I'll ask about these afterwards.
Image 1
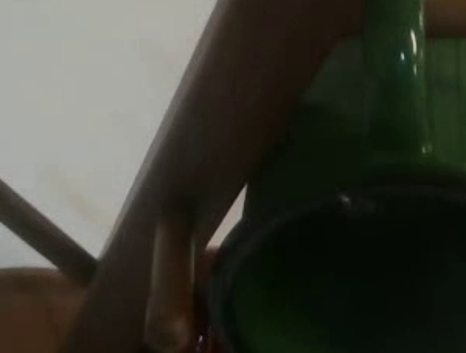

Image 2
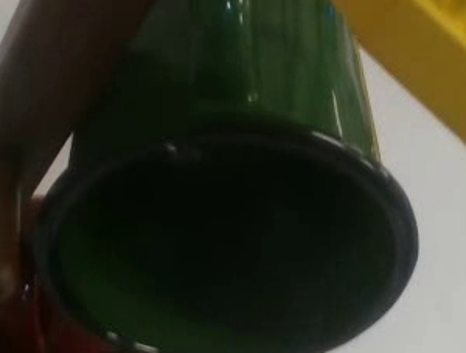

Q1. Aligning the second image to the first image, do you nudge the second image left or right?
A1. right

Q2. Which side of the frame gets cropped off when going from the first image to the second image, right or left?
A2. left

